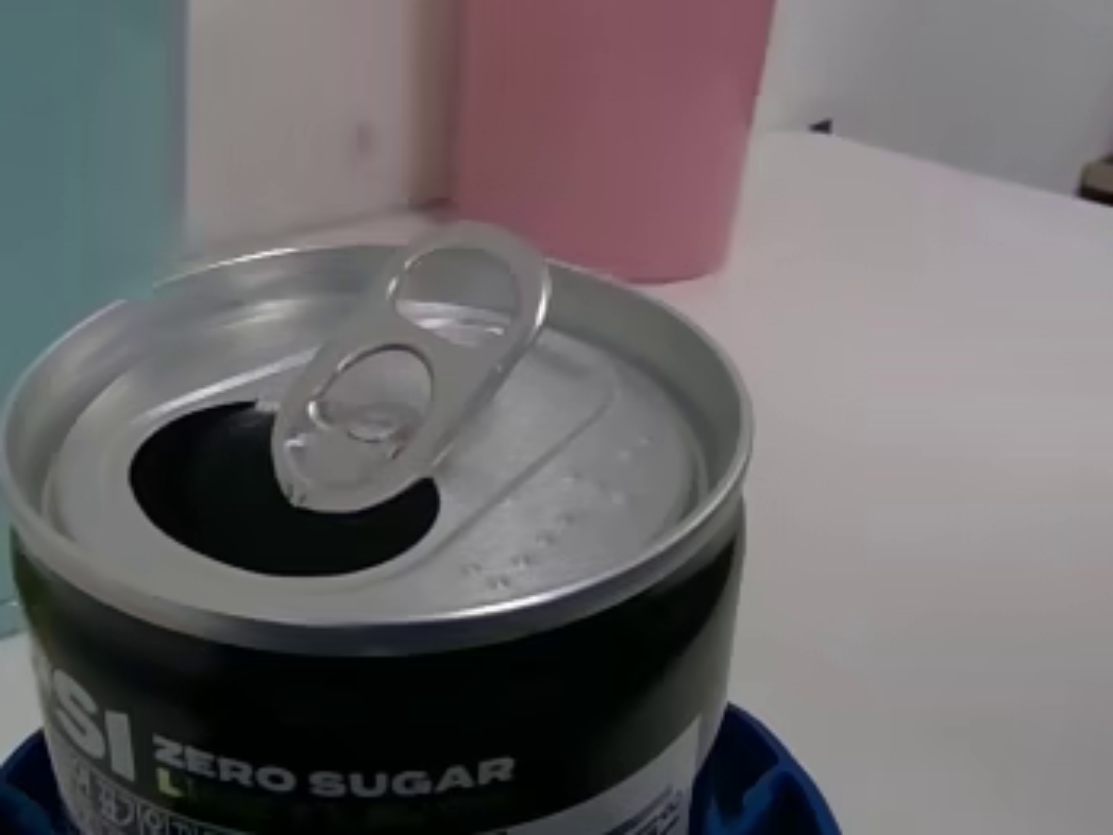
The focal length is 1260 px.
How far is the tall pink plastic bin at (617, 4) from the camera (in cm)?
60.5
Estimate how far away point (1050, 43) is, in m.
1.211
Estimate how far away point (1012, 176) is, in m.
1.263
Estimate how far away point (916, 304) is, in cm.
61.9
